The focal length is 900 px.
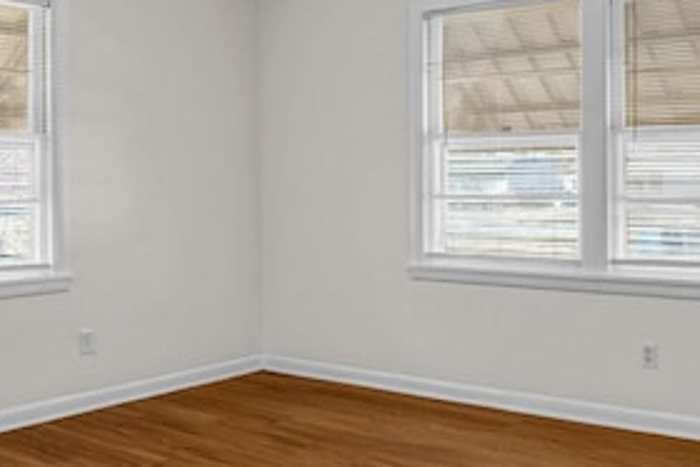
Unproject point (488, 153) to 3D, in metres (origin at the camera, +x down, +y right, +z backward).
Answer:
(-0.43, 0.76, -4.79)

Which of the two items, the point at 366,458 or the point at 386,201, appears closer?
the point at 366,458

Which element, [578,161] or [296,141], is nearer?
[578,161]

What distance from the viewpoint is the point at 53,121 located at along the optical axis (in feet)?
15.8

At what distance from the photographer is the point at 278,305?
5753mm

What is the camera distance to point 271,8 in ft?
18.6

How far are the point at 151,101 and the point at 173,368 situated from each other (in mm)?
1532

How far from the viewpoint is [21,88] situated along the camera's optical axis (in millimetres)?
4777

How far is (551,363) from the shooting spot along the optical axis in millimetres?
4471

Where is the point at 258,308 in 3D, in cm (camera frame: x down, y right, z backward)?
(46, -55, -585)

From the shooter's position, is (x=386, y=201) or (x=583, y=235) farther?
(x=386, y=201)

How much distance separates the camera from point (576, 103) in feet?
14.4

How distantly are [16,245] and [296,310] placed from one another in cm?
163

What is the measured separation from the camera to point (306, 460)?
13.0 ft

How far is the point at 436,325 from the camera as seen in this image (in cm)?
494

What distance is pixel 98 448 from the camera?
169 inches

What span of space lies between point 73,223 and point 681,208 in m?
3.09

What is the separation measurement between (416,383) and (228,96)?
2091mm

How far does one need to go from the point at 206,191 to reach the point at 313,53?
1.04 m

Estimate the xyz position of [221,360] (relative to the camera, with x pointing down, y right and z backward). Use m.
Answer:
(0.76, -0.75, -5.65)

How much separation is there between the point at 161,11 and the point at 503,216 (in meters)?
2.27
